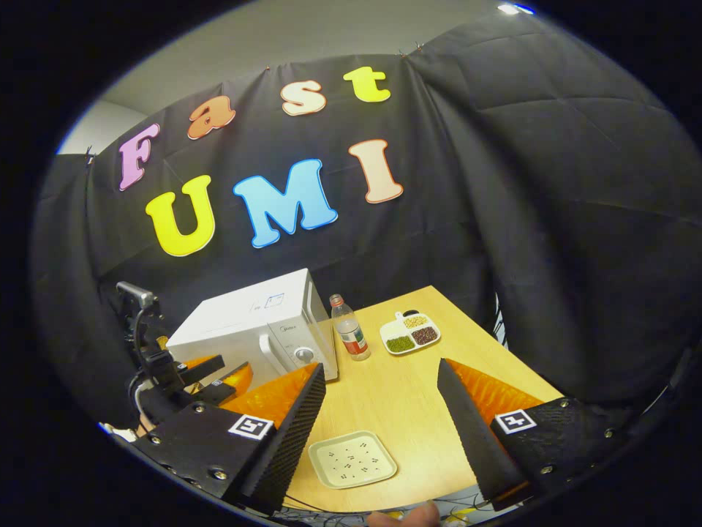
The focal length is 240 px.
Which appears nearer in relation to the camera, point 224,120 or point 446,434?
point 446,434

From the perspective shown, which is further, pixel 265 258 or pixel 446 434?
pixel 265 258

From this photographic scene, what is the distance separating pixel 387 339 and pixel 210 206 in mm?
821

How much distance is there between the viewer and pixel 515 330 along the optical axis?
2.191 feet

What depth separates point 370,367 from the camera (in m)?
0.54

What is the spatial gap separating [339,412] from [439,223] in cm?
82.7

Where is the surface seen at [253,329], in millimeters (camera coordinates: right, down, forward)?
(-209, 153, 445)

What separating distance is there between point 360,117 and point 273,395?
1019mm

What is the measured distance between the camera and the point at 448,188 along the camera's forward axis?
32.99 inches

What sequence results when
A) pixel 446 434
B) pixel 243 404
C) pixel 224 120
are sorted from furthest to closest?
1. pixel 224 120
2. pixel 446 434
3. pixel 243 404

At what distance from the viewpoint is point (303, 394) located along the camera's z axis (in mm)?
104

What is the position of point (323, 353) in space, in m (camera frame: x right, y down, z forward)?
(-0.066, 0.228, 0.490)

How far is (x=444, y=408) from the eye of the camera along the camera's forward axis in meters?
0.35

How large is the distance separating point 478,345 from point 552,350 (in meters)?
0.40

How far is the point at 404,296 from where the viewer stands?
0.84 meters

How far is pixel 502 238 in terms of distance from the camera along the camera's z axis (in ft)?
2.10

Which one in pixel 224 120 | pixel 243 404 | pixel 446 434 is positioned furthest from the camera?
pixel 224 120

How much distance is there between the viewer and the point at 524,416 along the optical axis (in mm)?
52

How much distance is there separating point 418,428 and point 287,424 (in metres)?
0.41

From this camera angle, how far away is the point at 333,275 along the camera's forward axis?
2.967 ft

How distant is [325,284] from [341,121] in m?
0.75

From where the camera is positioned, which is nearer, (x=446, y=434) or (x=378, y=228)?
(x=446, y=434)

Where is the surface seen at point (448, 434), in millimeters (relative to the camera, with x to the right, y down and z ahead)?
(167, 356, 289)
